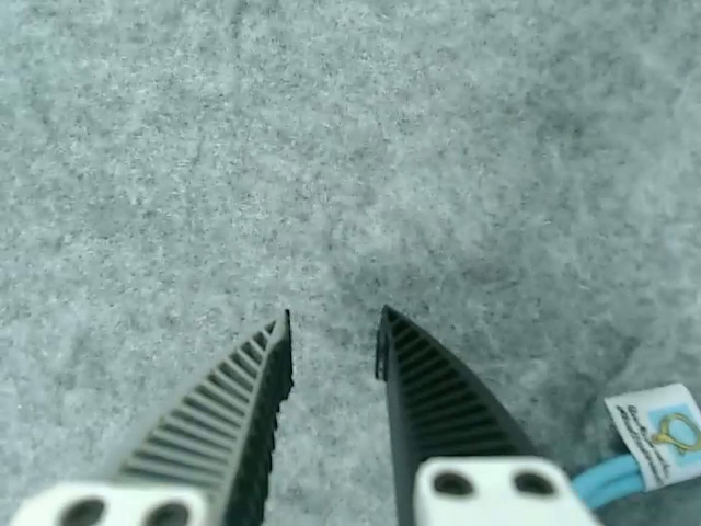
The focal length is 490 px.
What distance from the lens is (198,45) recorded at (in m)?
0.165

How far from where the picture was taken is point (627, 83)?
0.156 m

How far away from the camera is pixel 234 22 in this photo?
0.164 m

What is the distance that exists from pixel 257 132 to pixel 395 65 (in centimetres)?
5.0

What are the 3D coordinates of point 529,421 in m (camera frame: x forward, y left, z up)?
(0.151, -0.055, -0.048)

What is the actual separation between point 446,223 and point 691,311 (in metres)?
0.078

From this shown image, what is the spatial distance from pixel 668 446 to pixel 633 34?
0.128 meters

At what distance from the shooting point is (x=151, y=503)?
0.069 meters

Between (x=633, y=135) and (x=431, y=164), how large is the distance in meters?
0.063

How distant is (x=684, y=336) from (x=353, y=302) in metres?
0.101

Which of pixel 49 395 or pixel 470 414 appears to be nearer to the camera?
pixel 470 414

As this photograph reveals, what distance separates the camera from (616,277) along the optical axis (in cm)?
15.2

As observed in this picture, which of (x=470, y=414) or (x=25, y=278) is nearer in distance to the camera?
(x=470, y=414)

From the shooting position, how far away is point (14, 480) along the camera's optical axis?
0.161 m

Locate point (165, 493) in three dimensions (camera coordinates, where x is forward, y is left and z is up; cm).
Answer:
(7.1, 2.6, -3.3)

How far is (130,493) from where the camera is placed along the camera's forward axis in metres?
0.071

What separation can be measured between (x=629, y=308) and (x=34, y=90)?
0.206 m

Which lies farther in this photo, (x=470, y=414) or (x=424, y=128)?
(x=424, y=128)

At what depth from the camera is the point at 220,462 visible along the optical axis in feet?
0.269

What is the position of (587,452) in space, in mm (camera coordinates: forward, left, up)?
(150, -72, -56)

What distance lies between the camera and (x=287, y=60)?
163 millimetres
